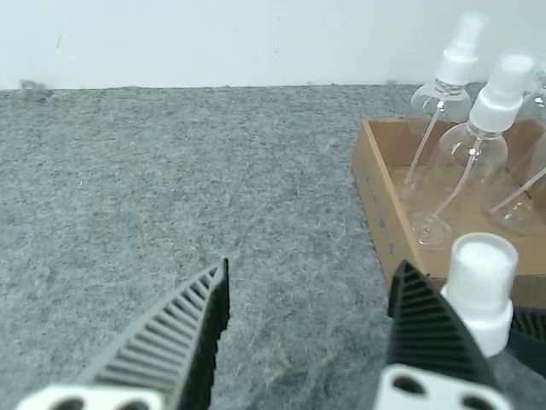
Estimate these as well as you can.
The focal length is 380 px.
In this photo, of the spot at pixel (81, 67) and the spot at pixel (23, 149), the one closer to the camera is the spot at pixel (23, 149).
In this photo, of the spot at pixel (275, 230) and the spot at pixel (313, 352), the one closer to the camera is the spot at pixel (313, 352).
In this photo, of the spot at pixel (101, 382) and the spot at pixel (310, 71), the one closer to the camera is the spot at pixel (101, 382).
The spot at pixel (265, 177) appears at a camera distance of 303 millimetres.
